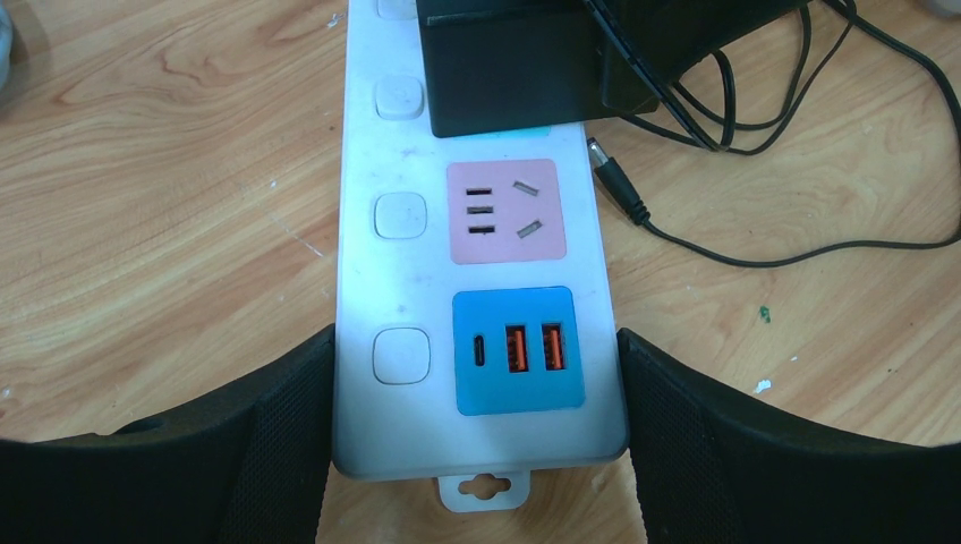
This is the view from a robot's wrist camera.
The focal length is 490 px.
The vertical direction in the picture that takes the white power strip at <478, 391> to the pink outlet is up.
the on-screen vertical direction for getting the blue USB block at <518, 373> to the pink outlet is up
